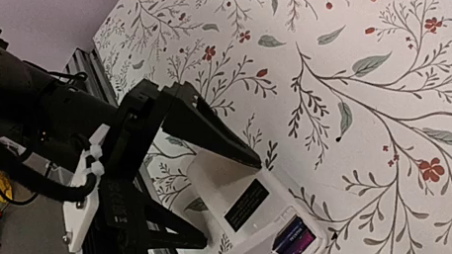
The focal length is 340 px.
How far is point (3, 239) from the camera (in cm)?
67.7
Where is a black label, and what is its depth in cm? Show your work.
Location: (255, 194)
Edges: (230, 224), (262, 185)
Apparent size = √((262 - 230)² + (224 - 185)²) = 50 px
True size ≈ 3.6 cm
Distance from the camera = focal length · true size / apparent size = 340 · 3.6 / 50 = 24.5 cm
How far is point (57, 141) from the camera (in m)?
0.213
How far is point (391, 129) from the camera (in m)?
0.185
